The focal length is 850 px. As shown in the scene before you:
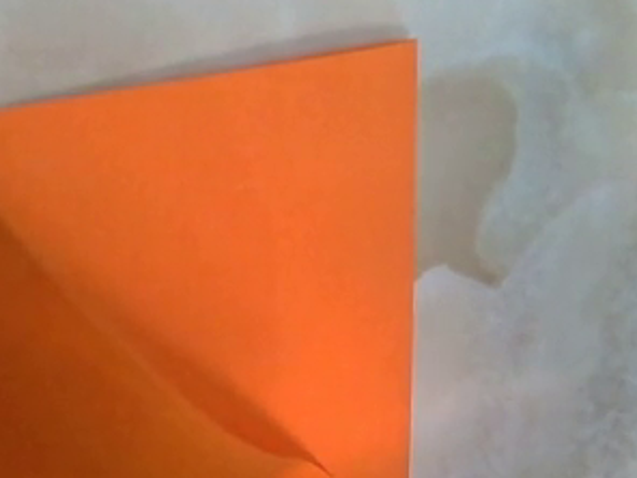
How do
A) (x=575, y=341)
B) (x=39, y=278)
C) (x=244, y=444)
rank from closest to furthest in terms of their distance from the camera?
(x=39, y=278) < (x=244, y=444) < (x=575, y=341)

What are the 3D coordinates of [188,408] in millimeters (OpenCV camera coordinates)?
(-12, 16, 78)

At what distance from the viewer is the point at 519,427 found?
0.446ft

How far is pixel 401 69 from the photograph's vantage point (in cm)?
9.4

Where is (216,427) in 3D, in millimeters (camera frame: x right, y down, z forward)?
(-10, 19, 82)

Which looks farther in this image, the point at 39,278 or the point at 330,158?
the point at 330,158

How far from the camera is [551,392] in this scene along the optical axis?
0.14m

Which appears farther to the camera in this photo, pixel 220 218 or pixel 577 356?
pixel 577 356

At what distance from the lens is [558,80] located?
4.81 inches

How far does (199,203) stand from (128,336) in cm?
1.3

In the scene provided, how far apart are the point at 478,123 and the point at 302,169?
0.108 feet

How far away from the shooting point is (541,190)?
12.5 cm

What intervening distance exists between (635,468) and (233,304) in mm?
135

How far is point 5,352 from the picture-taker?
0.202ft

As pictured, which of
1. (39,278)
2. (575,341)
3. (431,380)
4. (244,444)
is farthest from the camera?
(575,341)

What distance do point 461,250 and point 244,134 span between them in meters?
0.04

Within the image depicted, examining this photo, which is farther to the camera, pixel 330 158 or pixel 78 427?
pixel 330 158

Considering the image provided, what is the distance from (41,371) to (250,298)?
0.02 metres

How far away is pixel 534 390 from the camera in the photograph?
137mm

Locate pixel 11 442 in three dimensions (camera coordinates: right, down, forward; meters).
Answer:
(-0.024, 0.016, 0.063)

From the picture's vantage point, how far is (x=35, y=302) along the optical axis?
0.06m

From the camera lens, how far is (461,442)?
12.3 centimetres
